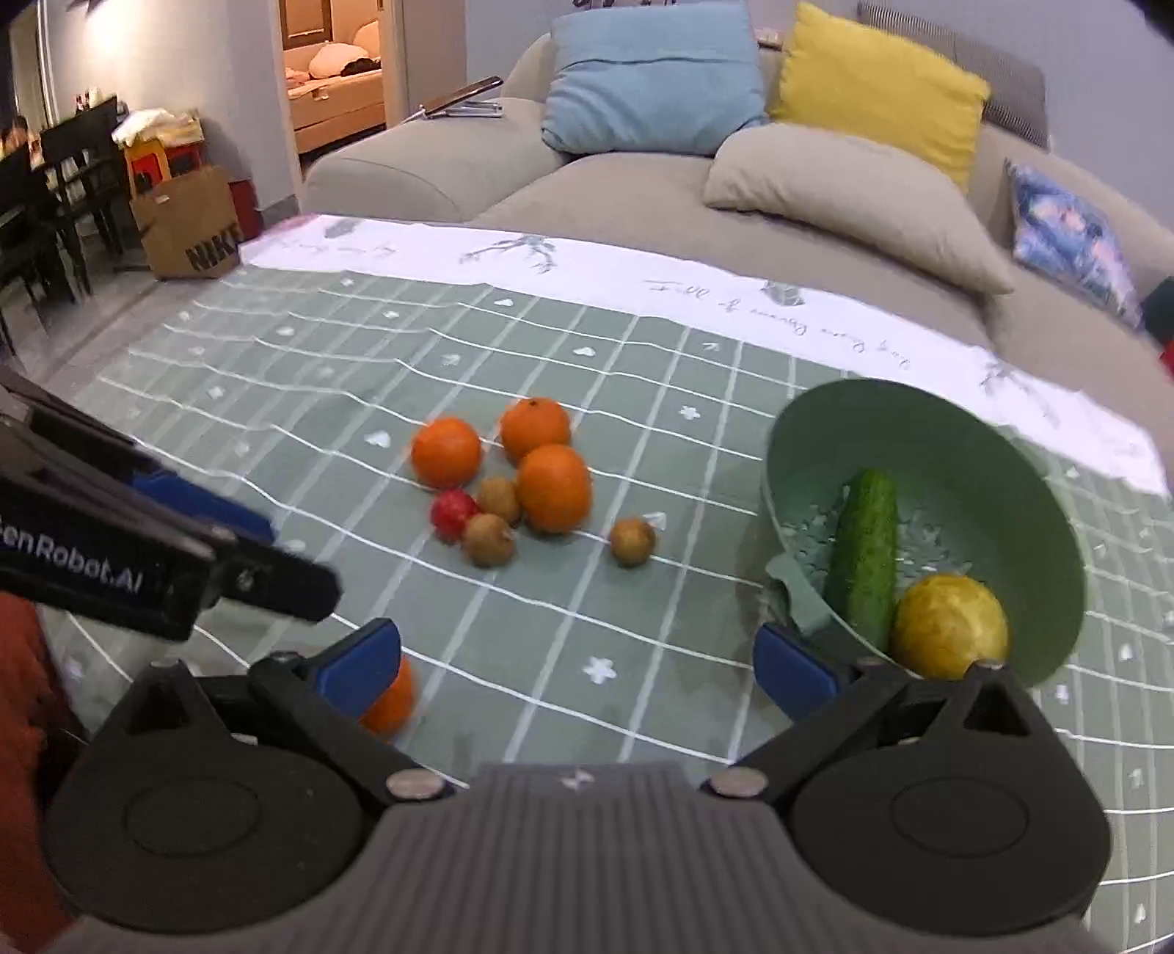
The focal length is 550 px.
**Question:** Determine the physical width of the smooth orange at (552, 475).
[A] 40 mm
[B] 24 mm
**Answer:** [A] 40 mm

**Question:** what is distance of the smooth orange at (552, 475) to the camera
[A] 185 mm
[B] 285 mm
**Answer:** [B] 285 mm

